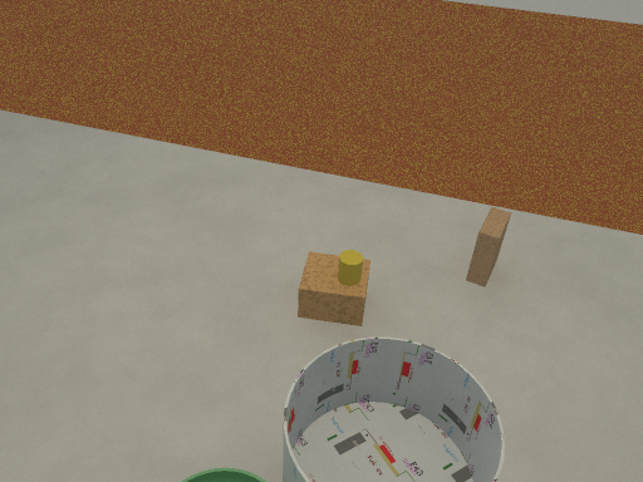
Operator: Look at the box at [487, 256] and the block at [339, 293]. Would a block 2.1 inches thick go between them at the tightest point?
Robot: Yes.
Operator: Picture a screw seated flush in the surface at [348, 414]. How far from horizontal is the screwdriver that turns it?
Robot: Approx. 90 degrees.
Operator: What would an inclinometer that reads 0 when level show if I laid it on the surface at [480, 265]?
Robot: Approx. 90 degrees.
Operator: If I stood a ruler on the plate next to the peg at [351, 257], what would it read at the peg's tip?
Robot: Approx. 1.0 inches.
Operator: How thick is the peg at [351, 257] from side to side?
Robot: Approx. 0.9 inches.
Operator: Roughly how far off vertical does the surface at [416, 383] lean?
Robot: Approx. 0 degrees.
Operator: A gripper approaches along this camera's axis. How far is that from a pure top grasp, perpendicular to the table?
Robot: Approx. 52 degrees.
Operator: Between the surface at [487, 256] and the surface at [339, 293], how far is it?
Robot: Approx. 6.3 inches.
